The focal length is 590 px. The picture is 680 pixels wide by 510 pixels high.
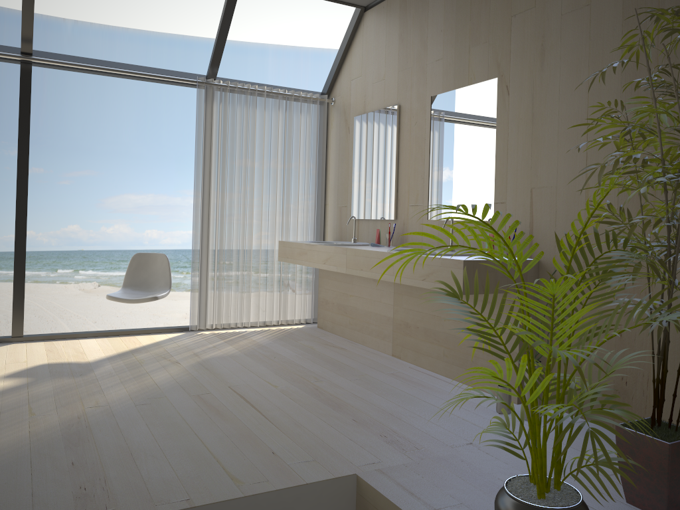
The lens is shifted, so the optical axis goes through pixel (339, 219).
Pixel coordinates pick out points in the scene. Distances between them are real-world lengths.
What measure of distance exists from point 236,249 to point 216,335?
732 mm

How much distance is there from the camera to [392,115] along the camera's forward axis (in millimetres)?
4479

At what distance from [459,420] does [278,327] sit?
2632mm

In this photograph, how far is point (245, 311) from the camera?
5051 mm

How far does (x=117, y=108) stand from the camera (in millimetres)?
14227

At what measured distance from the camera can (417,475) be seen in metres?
2.21

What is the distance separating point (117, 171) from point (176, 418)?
41.1 ft

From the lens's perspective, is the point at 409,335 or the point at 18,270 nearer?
the point at 409,335

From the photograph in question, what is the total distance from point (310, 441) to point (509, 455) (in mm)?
833

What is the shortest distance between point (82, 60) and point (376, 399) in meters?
3.35

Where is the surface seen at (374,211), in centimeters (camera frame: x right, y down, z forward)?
(28, -7, 467)

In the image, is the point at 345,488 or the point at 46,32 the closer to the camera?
the point at 345,488

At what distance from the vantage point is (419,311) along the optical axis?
12.9ft

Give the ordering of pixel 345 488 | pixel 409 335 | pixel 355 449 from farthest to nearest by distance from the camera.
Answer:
pixel 409 335, pixel 355 449, pixel 345 488

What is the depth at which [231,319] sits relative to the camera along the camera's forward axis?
4.99m

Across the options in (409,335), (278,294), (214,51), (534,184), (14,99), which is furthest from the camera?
(14,99)

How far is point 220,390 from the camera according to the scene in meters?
3.24

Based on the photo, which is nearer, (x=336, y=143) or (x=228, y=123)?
(x=228, y=123)

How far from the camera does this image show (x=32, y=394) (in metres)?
3.06

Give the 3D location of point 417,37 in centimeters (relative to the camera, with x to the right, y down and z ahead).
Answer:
(56, -132, 427)

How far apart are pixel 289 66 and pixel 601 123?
43.3ft

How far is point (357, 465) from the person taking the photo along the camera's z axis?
7.52 ft

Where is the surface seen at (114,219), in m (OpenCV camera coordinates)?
(-5.45, -0.01, 14.21)
